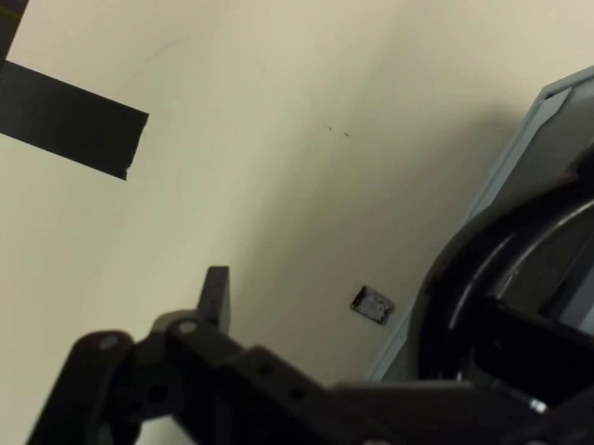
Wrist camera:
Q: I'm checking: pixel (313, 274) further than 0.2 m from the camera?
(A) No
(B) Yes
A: B
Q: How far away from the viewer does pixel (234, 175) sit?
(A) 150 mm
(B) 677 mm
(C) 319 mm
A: C
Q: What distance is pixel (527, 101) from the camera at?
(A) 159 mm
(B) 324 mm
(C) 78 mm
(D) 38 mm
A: B
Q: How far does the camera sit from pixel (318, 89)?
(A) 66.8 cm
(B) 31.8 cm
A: B
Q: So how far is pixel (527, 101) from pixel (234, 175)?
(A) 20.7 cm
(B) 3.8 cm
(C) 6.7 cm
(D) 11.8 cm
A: A
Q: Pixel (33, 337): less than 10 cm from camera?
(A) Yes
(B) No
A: B
